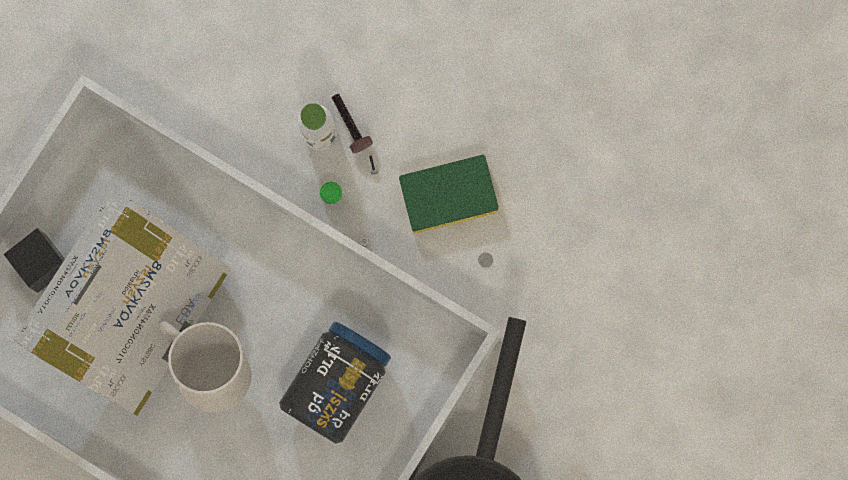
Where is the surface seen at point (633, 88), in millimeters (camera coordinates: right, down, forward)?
(261, -189, 2616)

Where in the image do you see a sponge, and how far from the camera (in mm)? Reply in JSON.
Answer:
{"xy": [449, 194], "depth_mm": 2577}

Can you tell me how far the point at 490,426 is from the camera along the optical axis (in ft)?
8.060

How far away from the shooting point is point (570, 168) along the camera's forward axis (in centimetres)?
260.4

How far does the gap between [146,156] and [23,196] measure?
15.9 centimetres

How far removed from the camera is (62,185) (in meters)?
2.621

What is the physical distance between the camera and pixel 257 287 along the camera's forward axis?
2.592m

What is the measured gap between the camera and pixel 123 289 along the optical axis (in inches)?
97.10

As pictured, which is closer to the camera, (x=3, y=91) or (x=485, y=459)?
(x=485, y=459)

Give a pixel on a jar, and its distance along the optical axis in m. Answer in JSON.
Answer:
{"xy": [335, 382], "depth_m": 2.481}

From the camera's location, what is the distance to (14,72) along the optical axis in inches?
104.29

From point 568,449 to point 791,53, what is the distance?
1.856ft

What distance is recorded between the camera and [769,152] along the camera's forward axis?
2597mm

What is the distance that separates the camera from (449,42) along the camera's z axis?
8.642 ft

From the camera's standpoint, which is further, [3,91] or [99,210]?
[3,91]

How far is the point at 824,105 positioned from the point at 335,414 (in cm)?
71.7

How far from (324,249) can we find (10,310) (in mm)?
396

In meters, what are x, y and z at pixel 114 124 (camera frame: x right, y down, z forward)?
(-0.387, -0.145, 2.631)
